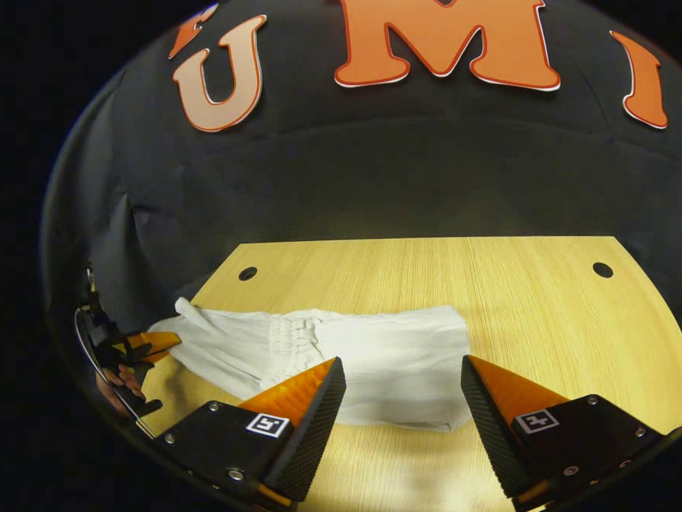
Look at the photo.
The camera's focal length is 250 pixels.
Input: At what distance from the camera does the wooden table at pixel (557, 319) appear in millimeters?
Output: 287 mm
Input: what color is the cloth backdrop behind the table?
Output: Black
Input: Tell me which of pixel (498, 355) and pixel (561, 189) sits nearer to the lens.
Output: pixel (498, 355)
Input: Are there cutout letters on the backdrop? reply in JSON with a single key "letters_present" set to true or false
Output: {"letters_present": true}
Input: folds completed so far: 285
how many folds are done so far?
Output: 285 folds
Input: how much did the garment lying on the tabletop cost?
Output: Can't tell its price from the photo.
